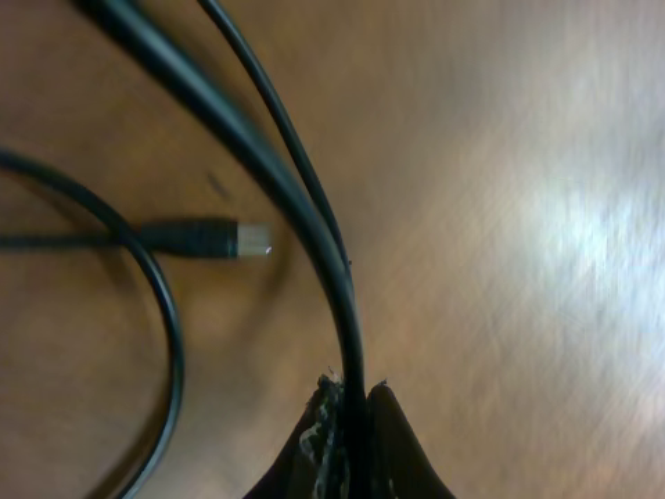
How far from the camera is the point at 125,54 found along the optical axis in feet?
0.334

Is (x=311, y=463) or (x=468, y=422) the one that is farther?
(x=468, y=422)

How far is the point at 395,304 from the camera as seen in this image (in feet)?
0.391

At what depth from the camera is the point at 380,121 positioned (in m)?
0.114

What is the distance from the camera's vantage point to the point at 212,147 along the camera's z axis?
0.351 feet

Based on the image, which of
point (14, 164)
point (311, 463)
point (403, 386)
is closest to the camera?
point (311, 463)

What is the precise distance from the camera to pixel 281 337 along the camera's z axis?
114 mm

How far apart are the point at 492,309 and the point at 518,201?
0.103 ft

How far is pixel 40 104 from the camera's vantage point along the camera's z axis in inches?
3.92

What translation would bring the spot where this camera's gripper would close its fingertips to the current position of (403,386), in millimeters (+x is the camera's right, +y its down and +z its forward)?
(14, 4, 27)

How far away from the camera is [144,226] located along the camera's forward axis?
106 mm

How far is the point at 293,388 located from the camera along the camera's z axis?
0.116m

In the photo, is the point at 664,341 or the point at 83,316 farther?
the point at 664,341

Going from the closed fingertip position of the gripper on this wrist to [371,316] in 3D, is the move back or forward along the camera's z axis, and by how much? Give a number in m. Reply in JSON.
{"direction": "forward", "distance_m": 0.023}

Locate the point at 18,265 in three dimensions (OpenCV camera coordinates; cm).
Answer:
(-6.8, 0.3, 10.2)

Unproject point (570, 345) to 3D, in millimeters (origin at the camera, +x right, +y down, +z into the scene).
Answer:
(72, 29, 131)

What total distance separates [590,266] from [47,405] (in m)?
0.148

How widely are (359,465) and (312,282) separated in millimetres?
46

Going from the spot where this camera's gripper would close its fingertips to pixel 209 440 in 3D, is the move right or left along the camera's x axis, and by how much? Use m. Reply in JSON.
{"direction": "left", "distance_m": 0.036}

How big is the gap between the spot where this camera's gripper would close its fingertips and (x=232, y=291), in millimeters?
41

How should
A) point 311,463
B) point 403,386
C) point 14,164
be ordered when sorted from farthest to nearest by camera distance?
point 403,386, point 14,164, point 311,463

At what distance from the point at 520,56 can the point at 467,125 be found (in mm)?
25

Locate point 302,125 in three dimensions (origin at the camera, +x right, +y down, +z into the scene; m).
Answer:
(-0.007, -0.030, 0.110)

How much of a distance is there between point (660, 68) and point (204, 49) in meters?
0.131

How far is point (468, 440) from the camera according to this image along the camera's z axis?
12.8 centimetres
